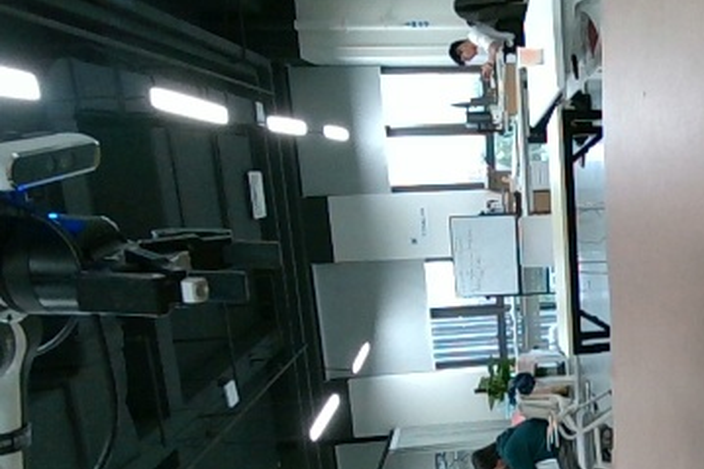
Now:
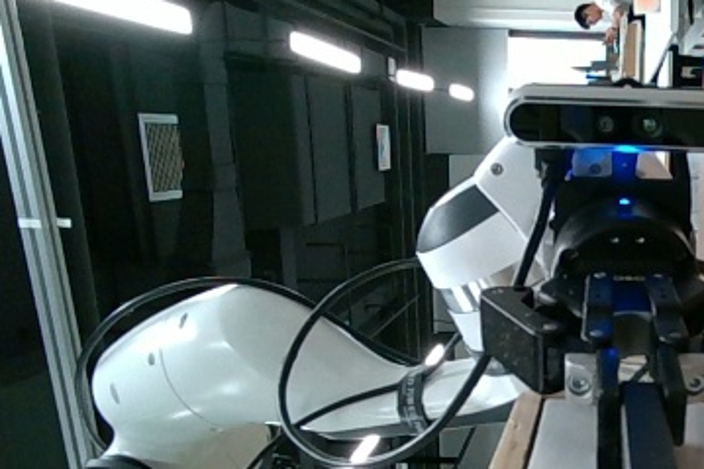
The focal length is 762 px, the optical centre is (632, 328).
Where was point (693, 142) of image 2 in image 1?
moved
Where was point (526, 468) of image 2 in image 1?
out of view
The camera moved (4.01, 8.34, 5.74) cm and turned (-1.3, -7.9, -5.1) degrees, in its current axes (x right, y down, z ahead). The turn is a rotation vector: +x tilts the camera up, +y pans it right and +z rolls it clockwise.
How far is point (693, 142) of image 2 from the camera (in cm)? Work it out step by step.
Match in image 1: it moved, so can't triangulate
Depth: about 33.3 cm
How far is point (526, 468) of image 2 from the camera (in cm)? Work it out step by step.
Match in image 1: out of view, so can't triangulate
Depth: about 27.8 cm
